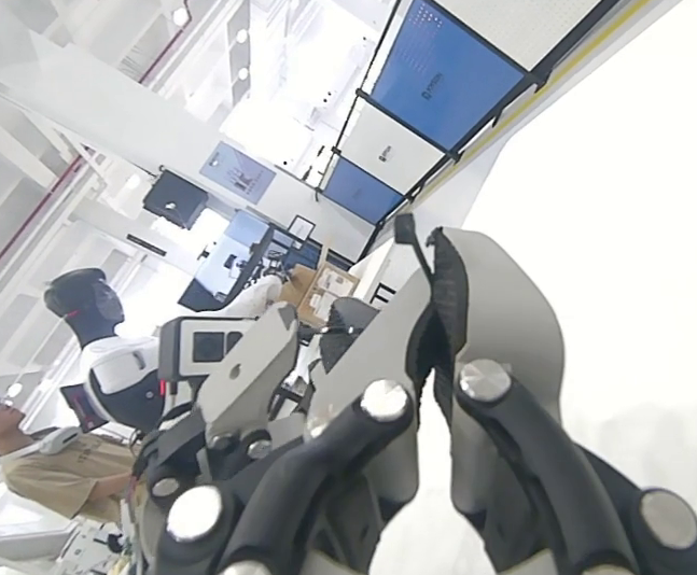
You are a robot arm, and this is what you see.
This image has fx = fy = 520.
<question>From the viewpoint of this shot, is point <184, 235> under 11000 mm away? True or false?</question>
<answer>true</answer>
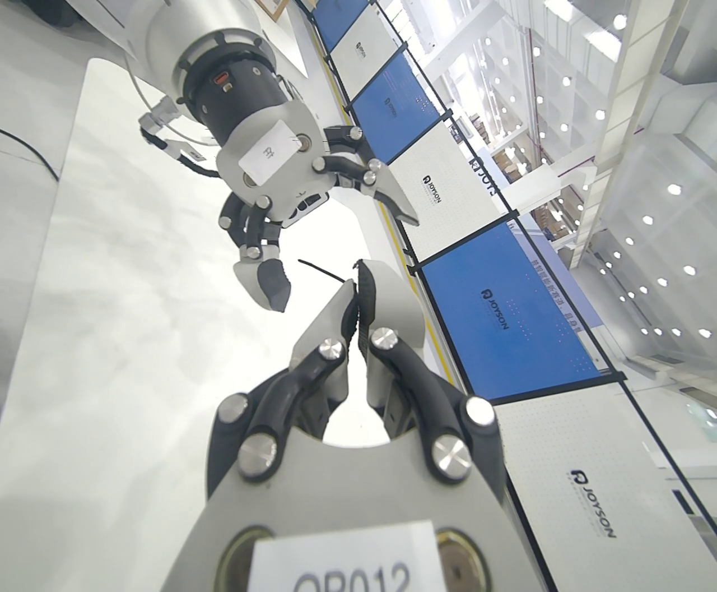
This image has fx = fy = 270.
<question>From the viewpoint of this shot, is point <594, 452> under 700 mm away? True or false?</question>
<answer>false</answer>
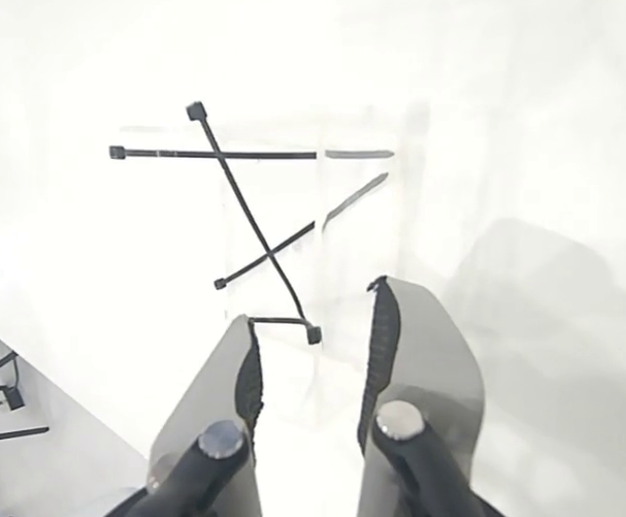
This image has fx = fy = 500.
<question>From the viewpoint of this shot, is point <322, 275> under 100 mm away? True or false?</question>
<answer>false</answer>
